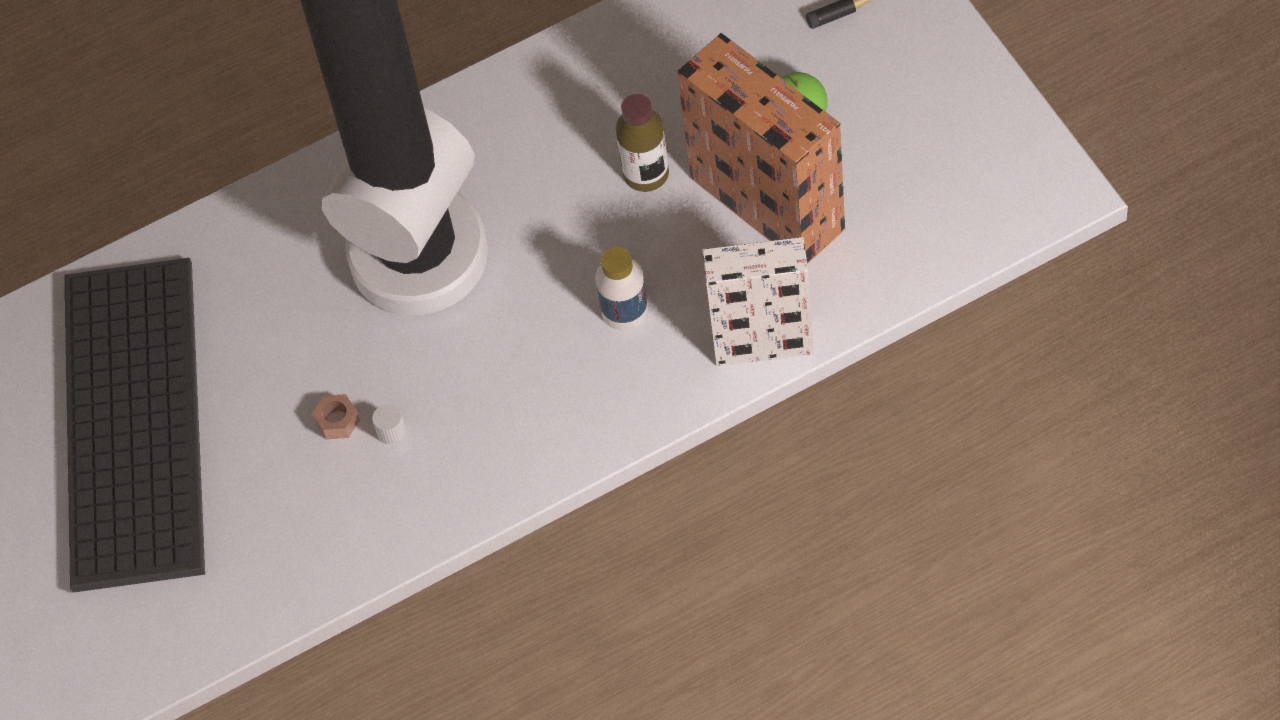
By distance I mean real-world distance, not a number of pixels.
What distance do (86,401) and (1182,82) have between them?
1609 millimetres

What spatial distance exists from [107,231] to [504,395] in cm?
113.5

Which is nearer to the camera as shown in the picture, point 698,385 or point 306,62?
point 698,385

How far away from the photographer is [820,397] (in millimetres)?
3800

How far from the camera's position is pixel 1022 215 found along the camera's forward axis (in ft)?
10.162

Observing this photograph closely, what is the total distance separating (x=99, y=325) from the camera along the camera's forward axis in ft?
10.183

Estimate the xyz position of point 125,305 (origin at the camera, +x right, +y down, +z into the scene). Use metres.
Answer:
(-0.521, -0.055, 3.113)

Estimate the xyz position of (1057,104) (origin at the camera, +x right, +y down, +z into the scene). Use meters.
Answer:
(0.541, -0.331, 3.985)

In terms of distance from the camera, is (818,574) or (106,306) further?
(818,574)

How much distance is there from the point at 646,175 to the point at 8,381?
67.7cm

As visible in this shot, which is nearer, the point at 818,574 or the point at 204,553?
the point at 204,553

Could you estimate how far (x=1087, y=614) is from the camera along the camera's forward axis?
11.896ft

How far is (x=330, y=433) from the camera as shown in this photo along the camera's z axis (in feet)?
9.925

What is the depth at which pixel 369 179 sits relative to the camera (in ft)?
9.637

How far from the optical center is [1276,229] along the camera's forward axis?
3.865m

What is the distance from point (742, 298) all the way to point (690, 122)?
21.8 cm

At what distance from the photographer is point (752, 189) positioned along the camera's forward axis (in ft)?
10.000
